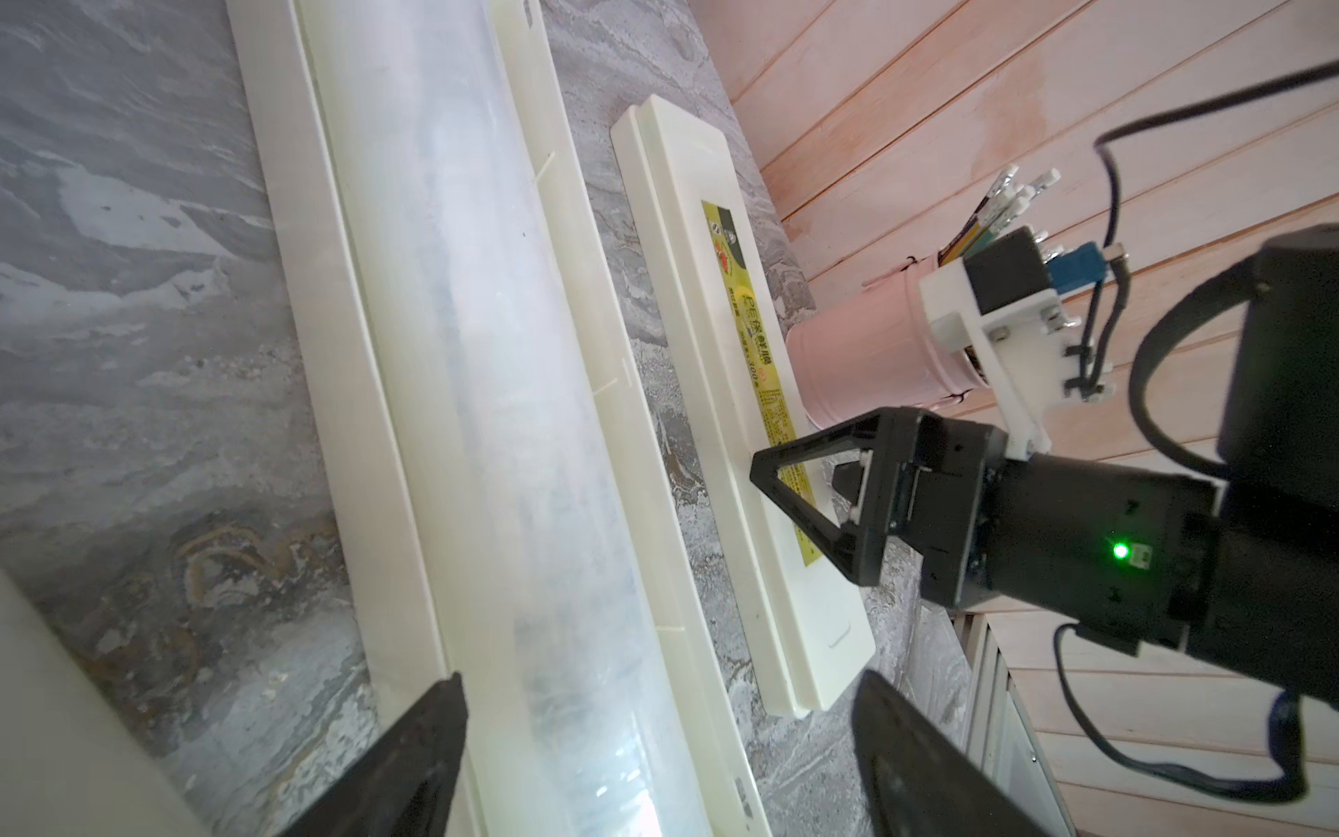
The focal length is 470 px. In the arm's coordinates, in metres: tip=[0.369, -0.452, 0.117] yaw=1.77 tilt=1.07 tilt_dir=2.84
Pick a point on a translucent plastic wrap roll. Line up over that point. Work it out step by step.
Translucent plastic wrap roll: pixel (579, 751)
Going straight down, the gripper lands at: (579, 686)
Error right in the picture ≈ 0.001 m
Error up in the picture ≈ -0.014 m
Picture right, in the arm's axes = (cos(yaw), sin(yaw)) = (cos(1.77), sin(1.77)) = (-0.198, 0.980)
Picture up, in the arm's axes = (-sin(yaw), cos(yaw)) = (-0.980, -0.198)
Move = error right · picture right + error up · picture up = 0.001 · (-0.198, 0.980) + (-0.014) · (-0.980, -0.198) = (0.014, 0.004) m
Target = tip + move = (0.369, -0.452) + (0.014, 0.004) = (0.383, -0.448) m
Distance to move = √(0.014² + 0.004²) = 0.015 m
Lined up already (within 0.02 m)? 0.015 < 0.02, so yes
